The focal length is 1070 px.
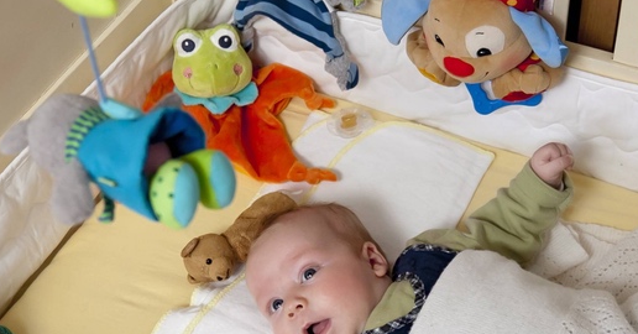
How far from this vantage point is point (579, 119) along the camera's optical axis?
5.17 ft

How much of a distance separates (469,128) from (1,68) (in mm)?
700

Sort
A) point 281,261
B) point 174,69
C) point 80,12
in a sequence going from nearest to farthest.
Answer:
point 80,12 → point 281,261 → point 174,69

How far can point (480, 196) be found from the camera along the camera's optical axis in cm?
163

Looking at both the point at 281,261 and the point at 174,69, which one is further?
the point at 174,69

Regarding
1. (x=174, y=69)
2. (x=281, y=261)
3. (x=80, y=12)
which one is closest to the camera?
(x=80, y=12)

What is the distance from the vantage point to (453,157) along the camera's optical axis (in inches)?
65.8

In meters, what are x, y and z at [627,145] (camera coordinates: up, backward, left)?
(0.03, -1.56, -0.46)

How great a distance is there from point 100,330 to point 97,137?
71 cm

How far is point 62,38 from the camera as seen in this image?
158cm

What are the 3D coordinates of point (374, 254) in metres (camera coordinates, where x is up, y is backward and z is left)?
(-0.12, -1.42, -0.07)

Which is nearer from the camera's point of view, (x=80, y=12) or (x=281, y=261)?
(x=80, y=12)

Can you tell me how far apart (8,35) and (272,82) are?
1.47 ft

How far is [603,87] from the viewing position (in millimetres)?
1519

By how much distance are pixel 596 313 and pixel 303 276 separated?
0.37 meters

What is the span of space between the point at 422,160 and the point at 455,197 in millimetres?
91

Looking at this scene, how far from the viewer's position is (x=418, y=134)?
5.60 ft

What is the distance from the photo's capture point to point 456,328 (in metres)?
1.25

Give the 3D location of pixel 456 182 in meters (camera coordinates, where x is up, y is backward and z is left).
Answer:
(-0.02, -1.64, -0.21)

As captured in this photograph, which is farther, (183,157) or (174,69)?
(174,69)

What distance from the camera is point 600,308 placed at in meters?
1.26

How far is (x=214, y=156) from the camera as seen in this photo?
84 centimetres

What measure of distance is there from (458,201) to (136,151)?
0.87m
